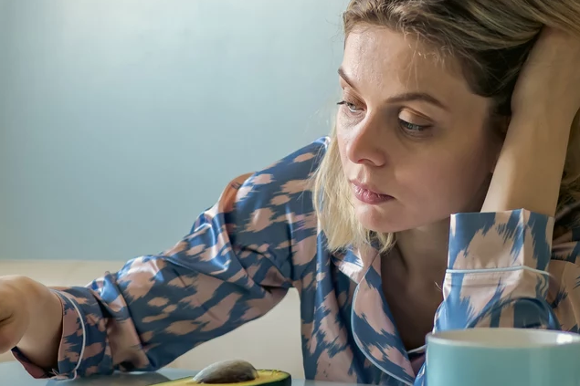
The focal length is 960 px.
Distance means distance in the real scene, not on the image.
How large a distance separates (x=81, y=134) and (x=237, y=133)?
462 millimetres

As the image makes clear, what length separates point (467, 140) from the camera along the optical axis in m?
1.07

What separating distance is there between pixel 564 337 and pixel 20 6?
7.05ft

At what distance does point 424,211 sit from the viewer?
41.7 inches

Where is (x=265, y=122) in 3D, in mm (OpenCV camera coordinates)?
(-54, -155, 2117)

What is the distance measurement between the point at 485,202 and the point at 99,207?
1.55 metres

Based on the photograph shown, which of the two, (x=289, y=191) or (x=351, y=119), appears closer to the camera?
(x=351, y=119)

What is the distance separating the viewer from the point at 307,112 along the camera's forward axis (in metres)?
2.06

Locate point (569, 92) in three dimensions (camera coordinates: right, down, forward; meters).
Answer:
(0.31, -0.11, 1.05)

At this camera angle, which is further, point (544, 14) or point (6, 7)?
point (6, 7)

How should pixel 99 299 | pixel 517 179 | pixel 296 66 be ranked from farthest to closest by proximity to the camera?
pixel 296 66 → pixel 99 299 → pixel 517 179

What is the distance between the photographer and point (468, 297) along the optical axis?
867 millimetres

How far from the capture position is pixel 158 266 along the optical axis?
4.05 feet

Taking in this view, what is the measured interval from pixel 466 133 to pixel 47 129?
5.29ft

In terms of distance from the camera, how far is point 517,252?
33.6 inches

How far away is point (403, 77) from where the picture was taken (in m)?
1.02

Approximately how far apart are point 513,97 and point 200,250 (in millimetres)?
459

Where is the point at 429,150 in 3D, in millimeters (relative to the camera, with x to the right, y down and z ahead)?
(151, -46, 1033)

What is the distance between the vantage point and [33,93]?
2.47 m

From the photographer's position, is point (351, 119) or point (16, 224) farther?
point (16, 224)

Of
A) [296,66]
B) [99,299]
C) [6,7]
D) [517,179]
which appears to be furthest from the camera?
[6,7]

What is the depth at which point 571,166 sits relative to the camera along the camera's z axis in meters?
1.16

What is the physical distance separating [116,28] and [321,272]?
1270 millimetres
